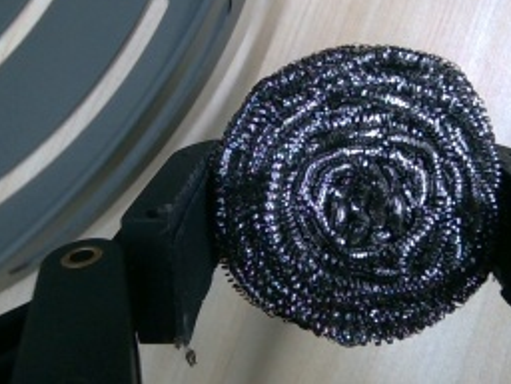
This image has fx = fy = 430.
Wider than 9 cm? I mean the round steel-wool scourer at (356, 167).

Nope

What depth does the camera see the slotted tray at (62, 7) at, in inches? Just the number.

6

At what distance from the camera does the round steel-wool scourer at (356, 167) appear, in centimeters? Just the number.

8

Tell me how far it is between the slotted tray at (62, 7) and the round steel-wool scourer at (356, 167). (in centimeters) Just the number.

15

